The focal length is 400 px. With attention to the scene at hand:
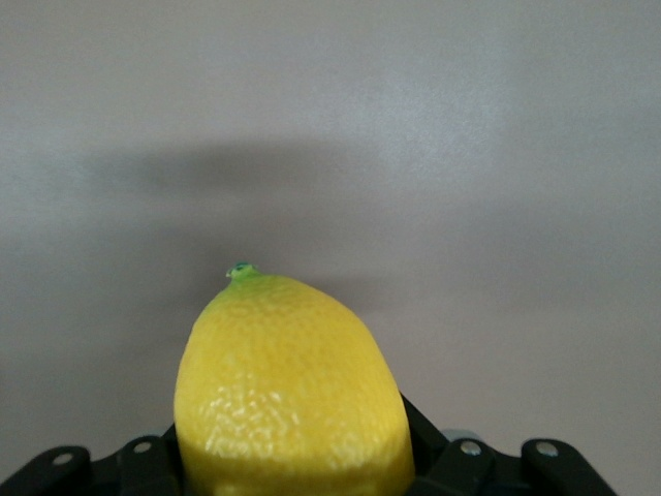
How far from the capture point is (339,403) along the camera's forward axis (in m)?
0.097

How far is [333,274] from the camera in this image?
286mm

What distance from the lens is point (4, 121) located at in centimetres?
25.8

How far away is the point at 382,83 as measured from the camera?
25.7 cm

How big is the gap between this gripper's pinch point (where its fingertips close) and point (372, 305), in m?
0.135

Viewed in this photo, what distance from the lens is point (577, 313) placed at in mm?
296

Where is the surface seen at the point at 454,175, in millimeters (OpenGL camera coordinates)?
(83, 51, -271)

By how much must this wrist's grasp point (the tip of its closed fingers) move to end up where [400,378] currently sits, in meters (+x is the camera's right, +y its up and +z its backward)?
(0.062, -0.039, -0.142)

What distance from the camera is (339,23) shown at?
0.248 meters

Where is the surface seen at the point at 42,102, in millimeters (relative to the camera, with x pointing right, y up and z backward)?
(-187, 95, -255)

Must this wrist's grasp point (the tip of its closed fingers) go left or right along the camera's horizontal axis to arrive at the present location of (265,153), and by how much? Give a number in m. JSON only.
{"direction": "left", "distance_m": 0.034}

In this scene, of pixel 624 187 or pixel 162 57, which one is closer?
pixel 162 57

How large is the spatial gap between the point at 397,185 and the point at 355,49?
91mm

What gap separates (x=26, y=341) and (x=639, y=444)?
1.599ft

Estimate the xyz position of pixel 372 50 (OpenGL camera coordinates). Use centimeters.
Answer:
(2.5, 12.6, -25.2)

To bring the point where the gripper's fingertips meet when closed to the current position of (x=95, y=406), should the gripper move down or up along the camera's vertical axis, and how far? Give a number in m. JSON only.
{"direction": "down", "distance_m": 0.062}

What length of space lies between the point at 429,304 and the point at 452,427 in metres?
0.107

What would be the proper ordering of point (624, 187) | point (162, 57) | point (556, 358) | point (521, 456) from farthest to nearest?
point (556, 358), point (624, 187), point (162, 57), point (521, 456)

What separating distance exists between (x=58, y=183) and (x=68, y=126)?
1.53 inches

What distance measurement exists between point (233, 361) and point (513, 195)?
0.238 meters

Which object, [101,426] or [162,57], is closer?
[162,57]

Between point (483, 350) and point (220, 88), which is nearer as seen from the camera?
point (220, 88)

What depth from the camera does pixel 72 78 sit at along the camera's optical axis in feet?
0.828

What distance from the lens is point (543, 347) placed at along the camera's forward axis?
0.991ft

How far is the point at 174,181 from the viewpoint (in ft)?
0.881

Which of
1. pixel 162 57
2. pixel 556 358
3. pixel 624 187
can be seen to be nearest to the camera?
pixel 162 57

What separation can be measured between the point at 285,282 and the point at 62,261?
233 mm
